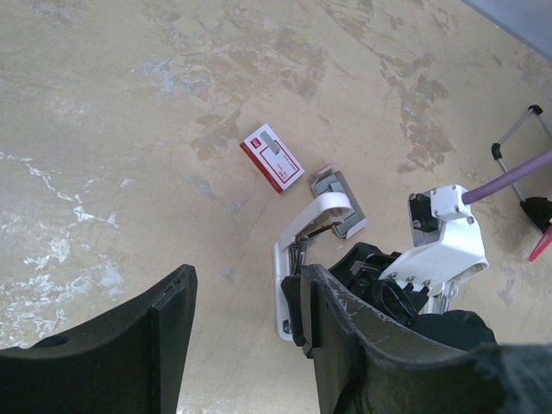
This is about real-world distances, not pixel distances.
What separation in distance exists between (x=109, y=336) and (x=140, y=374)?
0.012 meters

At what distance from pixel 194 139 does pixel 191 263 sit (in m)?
0.128

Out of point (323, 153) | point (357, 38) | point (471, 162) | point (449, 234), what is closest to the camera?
point (449, 234)

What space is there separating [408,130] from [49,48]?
430mm

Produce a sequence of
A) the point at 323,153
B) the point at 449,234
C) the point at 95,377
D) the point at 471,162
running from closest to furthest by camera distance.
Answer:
1. the point at 95,377
2. the point at 449,234
3. the point at 323,153
4. the point at 471,162

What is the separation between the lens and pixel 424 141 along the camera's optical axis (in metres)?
0.519

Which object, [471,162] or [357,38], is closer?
[357,38]

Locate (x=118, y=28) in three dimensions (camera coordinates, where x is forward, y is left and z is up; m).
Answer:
(0.372, 0.159, 0.181)

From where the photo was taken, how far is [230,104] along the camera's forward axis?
0.408 metres

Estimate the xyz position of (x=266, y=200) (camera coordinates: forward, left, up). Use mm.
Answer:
(406, 11, 7)

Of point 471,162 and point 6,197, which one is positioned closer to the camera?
point 6,197

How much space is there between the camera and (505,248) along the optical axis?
0.551 metres

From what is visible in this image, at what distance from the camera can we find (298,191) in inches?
16.72

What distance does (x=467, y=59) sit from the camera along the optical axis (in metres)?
0.590

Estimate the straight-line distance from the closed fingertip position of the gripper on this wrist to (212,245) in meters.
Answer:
0.233

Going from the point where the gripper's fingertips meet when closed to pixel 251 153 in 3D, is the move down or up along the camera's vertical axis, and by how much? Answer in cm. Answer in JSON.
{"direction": "up", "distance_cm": 8.3}

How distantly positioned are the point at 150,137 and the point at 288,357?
0.872 feet

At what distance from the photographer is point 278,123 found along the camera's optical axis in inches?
16.85

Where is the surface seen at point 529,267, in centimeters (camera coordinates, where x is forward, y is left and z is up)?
(56.5, -38.8, -9.3)

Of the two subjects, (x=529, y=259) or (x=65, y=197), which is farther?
(x=529, y=259)

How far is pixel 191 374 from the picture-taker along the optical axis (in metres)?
0.345

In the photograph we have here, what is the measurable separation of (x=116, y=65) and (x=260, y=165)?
17.5 cm

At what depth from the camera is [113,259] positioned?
33.5cm

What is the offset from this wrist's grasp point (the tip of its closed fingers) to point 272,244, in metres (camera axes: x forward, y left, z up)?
(0.253, -0.006, -0.014)

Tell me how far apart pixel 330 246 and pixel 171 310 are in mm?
338

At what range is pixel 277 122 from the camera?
429 millimetres

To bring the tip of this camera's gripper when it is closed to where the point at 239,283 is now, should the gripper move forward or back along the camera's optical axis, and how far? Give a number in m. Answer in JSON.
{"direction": "forward", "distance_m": 0.230}
